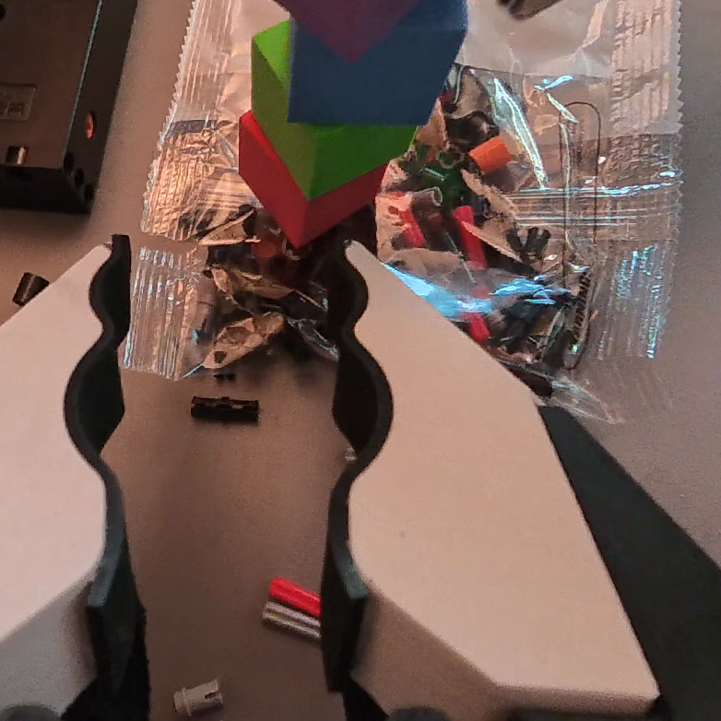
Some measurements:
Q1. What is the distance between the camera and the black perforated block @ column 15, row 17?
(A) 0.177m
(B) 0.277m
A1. (A)

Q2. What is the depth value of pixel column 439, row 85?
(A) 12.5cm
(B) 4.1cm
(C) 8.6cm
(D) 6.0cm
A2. (A)

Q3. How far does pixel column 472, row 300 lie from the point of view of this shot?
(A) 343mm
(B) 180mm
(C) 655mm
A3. (B)

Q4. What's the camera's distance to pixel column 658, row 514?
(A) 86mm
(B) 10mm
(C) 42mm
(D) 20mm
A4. (A)

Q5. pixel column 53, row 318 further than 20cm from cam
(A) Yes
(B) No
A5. (B)

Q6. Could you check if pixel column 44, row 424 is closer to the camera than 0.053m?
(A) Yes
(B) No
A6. (B)

